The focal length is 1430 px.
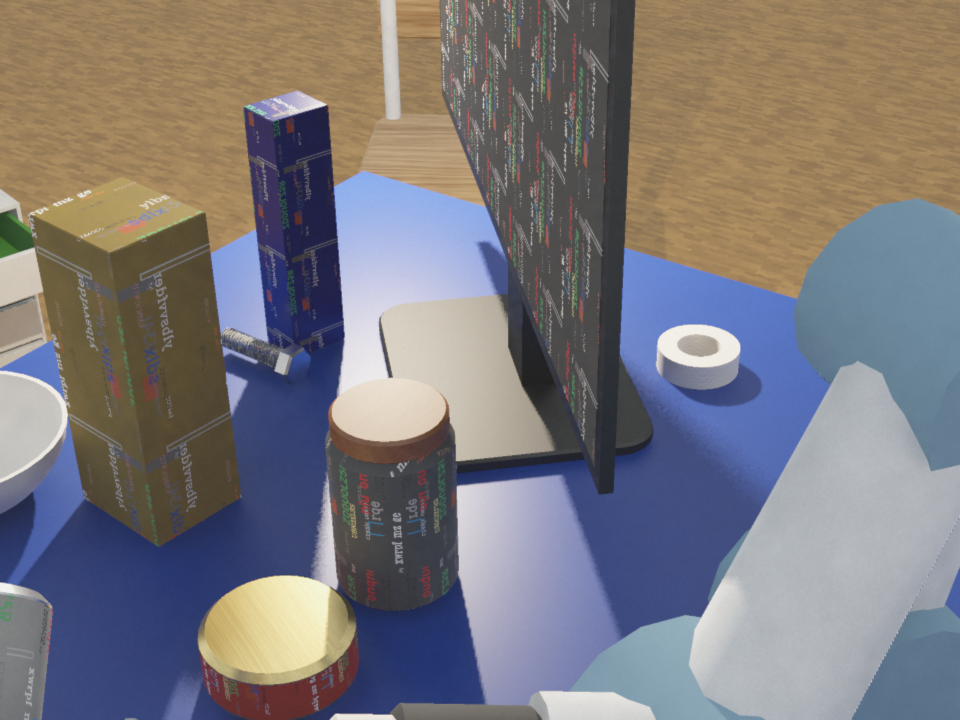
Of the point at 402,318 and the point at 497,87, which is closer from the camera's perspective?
the point at 497,87

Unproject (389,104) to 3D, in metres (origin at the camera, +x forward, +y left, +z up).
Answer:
(2.653, 0.168, 0.473)

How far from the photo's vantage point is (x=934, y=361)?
533 millimetres

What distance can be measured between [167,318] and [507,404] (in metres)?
0.269

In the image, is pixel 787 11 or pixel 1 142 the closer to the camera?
pixel 1 142

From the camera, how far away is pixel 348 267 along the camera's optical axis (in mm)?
1193

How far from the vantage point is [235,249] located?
1.224 metres

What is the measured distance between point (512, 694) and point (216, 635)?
0.531ft

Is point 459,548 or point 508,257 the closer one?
point 459,548

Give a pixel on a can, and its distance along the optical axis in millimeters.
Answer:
[279,648], 755 millimeters

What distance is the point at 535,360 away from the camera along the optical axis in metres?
1.005

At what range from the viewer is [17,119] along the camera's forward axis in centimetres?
391.0

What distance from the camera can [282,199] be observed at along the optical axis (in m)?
1.002

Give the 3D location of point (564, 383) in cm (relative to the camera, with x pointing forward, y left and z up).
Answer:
(80.4, -4.7, -1.3)

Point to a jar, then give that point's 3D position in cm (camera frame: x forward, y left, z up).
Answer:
[393,493], at (77.9, 4.7, -7.3)

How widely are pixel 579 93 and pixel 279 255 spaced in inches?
15.41

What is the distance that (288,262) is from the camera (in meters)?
1.028

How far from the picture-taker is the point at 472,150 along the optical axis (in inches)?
42.28

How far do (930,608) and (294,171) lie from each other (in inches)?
21.92
